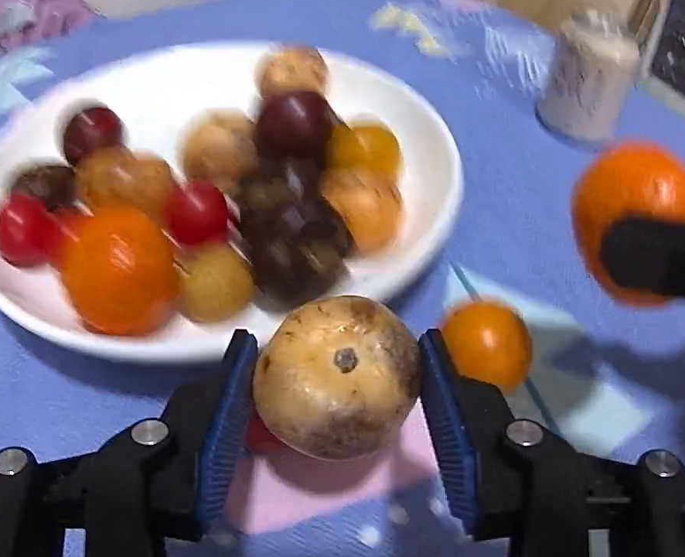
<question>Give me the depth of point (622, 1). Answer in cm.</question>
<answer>88.6cm</answer>
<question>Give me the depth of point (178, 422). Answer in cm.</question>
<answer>8.4cm</answer>
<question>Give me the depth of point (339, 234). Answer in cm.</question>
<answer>17.6cm</answer>
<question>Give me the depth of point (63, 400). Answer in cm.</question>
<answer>16.0cm</answer>
